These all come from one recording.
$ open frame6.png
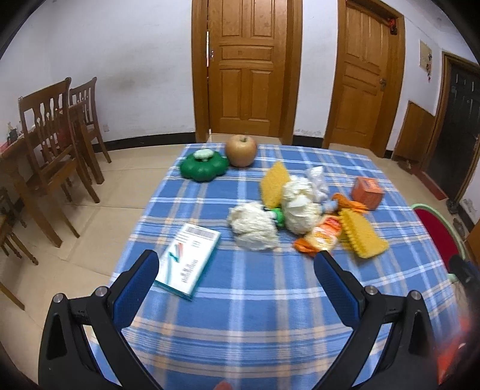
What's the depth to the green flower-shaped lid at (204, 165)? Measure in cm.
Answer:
34
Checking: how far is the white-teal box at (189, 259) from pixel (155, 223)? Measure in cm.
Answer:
10
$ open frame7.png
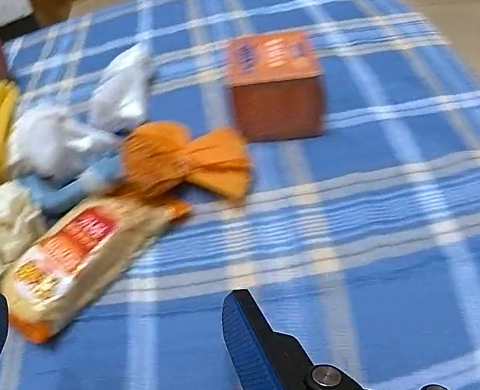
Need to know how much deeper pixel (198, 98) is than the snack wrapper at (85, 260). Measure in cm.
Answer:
9
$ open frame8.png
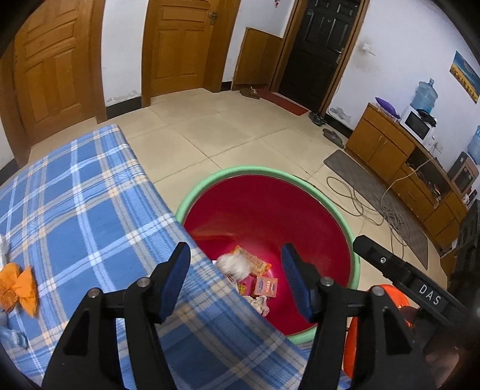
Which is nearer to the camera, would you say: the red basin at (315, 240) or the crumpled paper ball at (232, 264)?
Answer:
red basin
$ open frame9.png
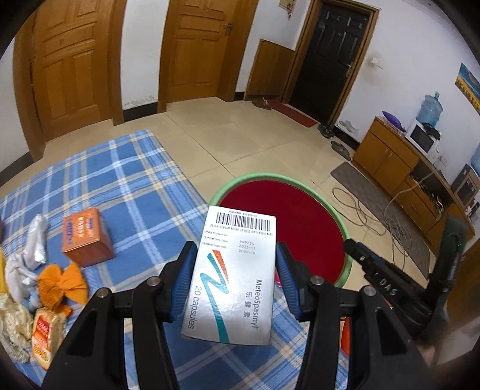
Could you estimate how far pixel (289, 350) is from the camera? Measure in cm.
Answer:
14
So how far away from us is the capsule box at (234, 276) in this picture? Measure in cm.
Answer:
10
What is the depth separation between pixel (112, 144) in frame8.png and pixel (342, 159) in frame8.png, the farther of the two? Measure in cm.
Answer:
127
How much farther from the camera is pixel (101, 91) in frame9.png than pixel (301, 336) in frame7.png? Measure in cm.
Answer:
96
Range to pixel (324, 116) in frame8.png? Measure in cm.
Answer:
207
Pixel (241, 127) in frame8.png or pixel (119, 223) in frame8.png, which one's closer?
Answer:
pixel (119, 223) in frame8.png
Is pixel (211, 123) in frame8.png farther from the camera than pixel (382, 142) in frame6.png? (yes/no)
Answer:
no
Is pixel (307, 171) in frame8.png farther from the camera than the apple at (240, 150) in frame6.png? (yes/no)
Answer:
yes
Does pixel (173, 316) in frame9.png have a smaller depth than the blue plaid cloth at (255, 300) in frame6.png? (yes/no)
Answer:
yes
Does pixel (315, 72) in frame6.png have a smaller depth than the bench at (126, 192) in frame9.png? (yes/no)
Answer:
no
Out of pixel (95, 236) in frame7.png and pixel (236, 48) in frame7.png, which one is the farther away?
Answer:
pixel (236, 48) in frame7.png
